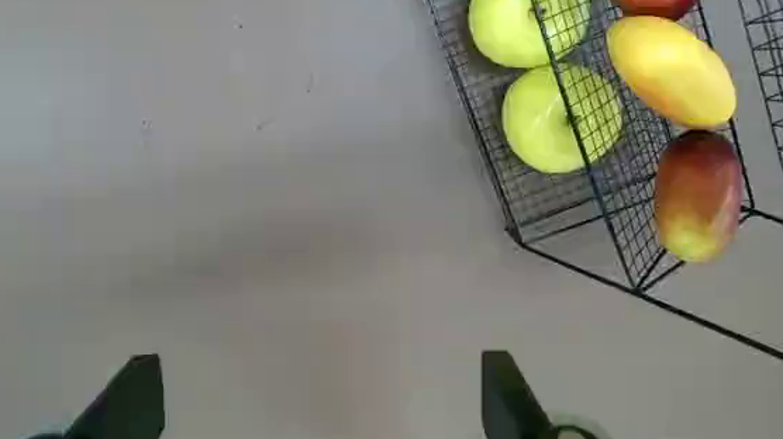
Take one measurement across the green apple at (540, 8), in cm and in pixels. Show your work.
Actual size ≈ 10.7 cm
Edges: (469, 8), (589, 8)
Size in the image = 589 - 469 = 120 px
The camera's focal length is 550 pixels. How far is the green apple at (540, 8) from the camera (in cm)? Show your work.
Distance from the camera = focal length · actual size / size in the image = 550 · 10.7 / 120 = 49.0 cm
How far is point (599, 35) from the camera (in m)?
0.553
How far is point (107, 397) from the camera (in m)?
0.116
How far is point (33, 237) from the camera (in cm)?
63.3
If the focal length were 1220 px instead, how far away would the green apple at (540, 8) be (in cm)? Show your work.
Distance from the camera = focal length · actual size / size in the image = 1220 · 10.7 / 120 = 108.8 cm
